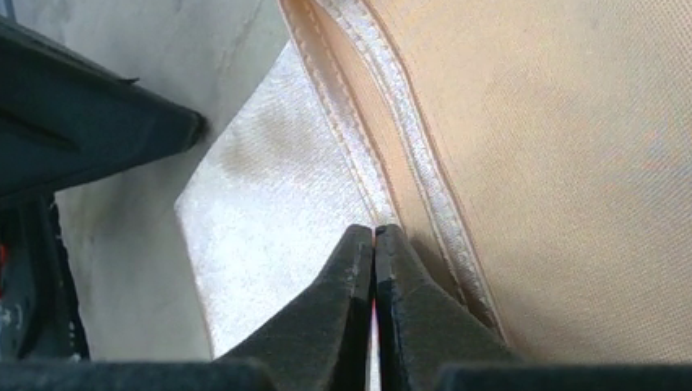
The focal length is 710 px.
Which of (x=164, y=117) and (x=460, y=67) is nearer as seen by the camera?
(x=460, y=67)

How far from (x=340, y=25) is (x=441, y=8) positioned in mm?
29

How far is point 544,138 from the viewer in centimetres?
11.8

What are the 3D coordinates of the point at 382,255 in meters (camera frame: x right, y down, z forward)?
(0.006, 0.010, 0.122)

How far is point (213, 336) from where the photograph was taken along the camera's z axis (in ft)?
0.70

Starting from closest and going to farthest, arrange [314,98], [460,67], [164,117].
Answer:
[460,67] < [314,98] < [164,117]

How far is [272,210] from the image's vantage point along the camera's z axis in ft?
0.63

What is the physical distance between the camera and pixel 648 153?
102mm

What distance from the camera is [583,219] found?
112mm

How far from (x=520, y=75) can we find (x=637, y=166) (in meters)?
0.03

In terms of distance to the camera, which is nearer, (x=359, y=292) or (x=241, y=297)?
(x=359, y=292)

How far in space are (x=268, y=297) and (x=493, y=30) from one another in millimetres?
99

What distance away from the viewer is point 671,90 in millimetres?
98

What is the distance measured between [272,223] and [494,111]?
82 mm

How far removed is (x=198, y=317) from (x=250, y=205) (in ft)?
0.20

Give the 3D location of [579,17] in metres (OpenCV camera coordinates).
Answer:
(0.038, -0.029, 0.111)

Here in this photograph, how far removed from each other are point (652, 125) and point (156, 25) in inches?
8.39

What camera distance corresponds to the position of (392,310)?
97 mm

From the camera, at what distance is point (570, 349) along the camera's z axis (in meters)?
0.12

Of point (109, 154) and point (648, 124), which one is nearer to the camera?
point (648, 124)

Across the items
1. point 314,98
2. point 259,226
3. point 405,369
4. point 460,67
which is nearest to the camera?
point 405,369

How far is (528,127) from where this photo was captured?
121 millimetres

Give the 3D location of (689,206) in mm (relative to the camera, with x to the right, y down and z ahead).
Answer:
(49, 2, 98)
